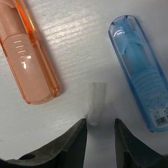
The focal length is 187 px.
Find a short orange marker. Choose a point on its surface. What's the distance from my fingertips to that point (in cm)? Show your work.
Where the fingertips would meet: at (100, 124), depth: about 14.9 cm
Short orange marker: at (20, 44), depth: about 12.0 cm
Forward = object depth - fingertip depth = 12.0 - 14.9 = -2.9 cm
Right of the fingertips: about -5.1 cm
Down from the fingertips: about -5.5 cm
Straight-line distance = sqrt(forward^2 + right^2 + down^2) = sqrt((-2.9)^2 + (-5.1)^2 + (-5.5)^2) = 8.0 cm
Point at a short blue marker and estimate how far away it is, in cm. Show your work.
Pixel: (145, 73)
Opposite edges: (127, 80), (160, 66)
Size in pixels = sqrt((160 - 127)^2 + (80 - 66)^2) = 36 px
Actual size: about 2.4 cm
Depth = focal length * actual size / size in pixels = 187 * 2.4 / 36 = 12.5 cm
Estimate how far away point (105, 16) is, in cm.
12.1
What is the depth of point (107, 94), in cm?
13.9
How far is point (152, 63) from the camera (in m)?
0.120
